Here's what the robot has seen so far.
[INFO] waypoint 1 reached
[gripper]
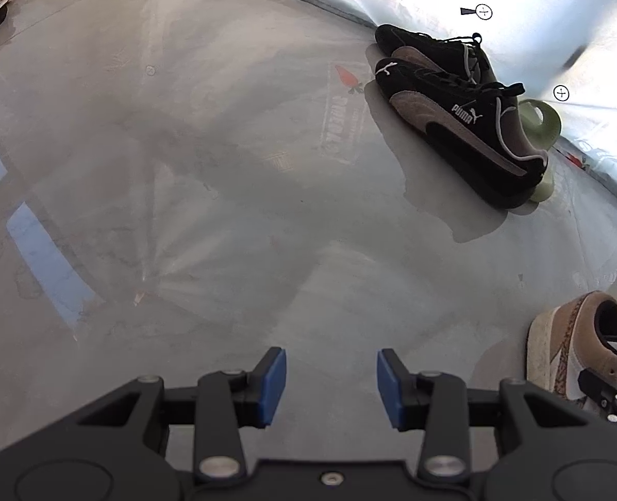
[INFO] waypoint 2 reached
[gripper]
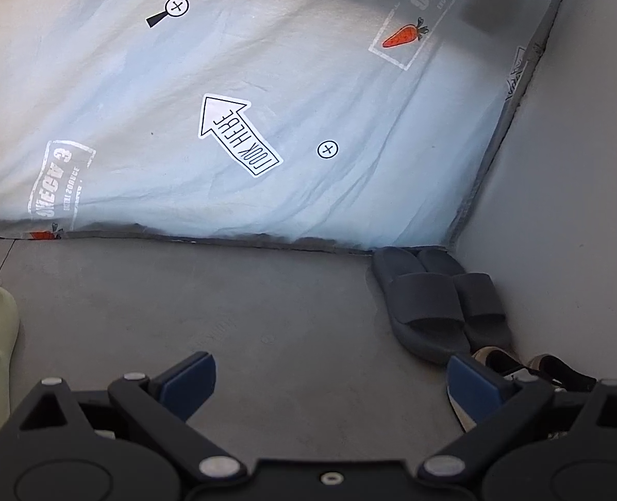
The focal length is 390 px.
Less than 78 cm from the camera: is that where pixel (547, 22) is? Yes.
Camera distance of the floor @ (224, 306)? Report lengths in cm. 49.0 cm.
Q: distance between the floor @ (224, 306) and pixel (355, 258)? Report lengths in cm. 27.3 cm.
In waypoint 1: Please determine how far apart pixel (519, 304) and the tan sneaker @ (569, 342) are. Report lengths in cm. 8.7 cm.
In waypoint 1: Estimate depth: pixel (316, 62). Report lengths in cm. 43.8 cm.
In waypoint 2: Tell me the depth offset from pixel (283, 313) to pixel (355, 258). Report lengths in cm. 16.4 cm.
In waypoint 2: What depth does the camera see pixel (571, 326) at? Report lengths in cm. 46.7 cm.
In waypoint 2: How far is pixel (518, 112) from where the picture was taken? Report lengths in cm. 58.8 cm.
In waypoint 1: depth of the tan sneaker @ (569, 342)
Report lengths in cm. 23.8 cm.
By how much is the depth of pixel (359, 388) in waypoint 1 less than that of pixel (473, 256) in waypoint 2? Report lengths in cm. 45.2 cm.
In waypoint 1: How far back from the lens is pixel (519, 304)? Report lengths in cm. 32.3 cm.
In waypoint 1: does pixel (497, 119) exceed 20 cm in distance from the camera Yes.
